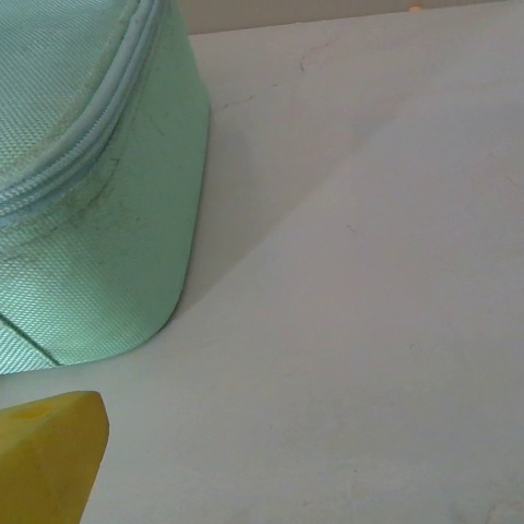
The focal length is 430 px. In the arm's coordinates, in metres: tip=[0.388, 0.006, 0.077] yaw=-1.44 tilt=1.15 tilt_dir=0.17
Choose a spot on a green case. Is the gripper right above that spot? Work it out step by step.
Green case: at (70, 186)
Going straight down, the gripper lands at: (333, 481)
Offset right in the image ≈ -0.069 m
Offset up in the image ≈ 0.059 m
Image right, in the arm's axes = (cos(yaw), sin(yaw)) = (cos(-1.44), sin(-1.44)) = (0.130, -0.991)
Image up, in the arm's axes = (-sin(yaw), cos(yaw)) = (0.991, 0.130)
Move = offset right × image right + offset up × image up = -0.069 × (0.130, -0.991) + 0.059 × (0.991, 0.130) = (0.049, 0.076) m
Target = tip + move = (0.388, 0.006) + (0.049, 0.076) = (0.437, 0.082) m
Distance to move = √(0.049² + 0.076²) = 0.090 m
Lined up (within 0.02 m)? 0.090 ≥ 0.02, so no
